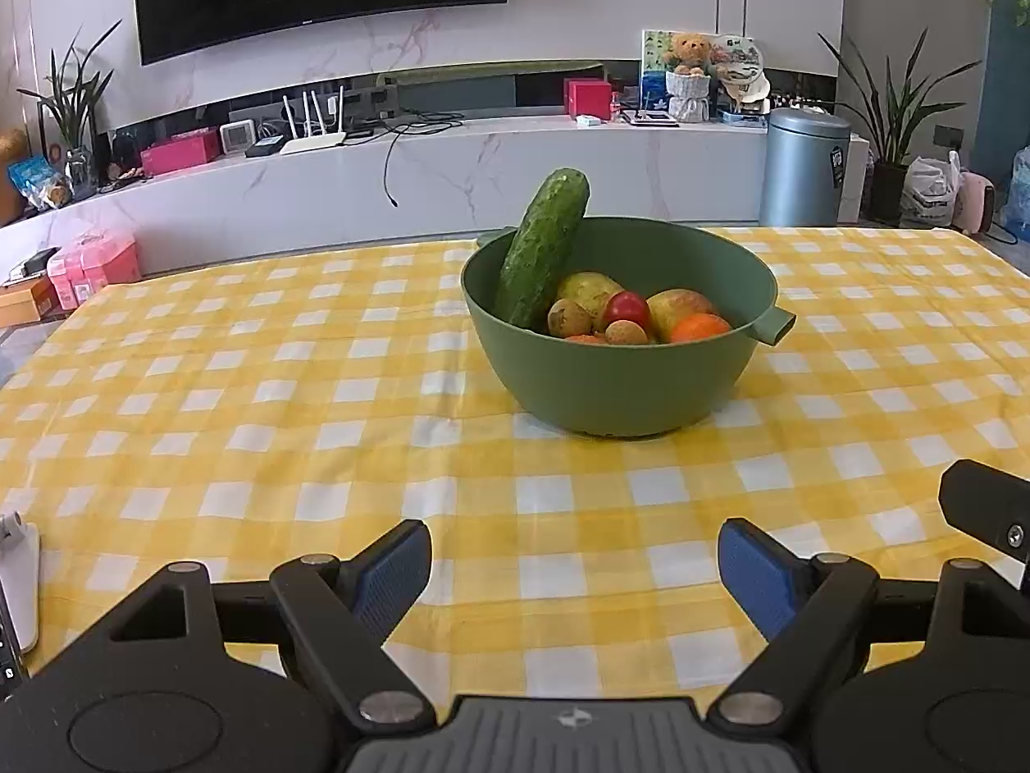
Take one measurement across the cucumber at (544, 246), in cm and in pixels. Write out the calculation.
Physical size ≈ 4.0 cm
Opposite edges: (512, 234), (568, 256)
Apparent size = √((568 − 512)² + (256 − 234)²) = 60 px
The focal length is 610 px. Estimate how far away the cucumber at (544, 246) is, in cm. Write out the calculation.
Depth = focal length × physical size / apparent size = 610 × 4.0 / 60 = 40.7 cm
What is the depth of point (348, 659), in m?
0.069
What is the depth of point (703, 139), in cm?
174.1
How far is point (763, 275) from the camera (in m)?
0.382
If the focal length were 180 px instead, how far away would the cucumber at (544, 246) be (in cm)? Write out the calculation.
Depth = focal length × physical size / apparent size = 180 × 4.0 / 60 = 12.0 cm
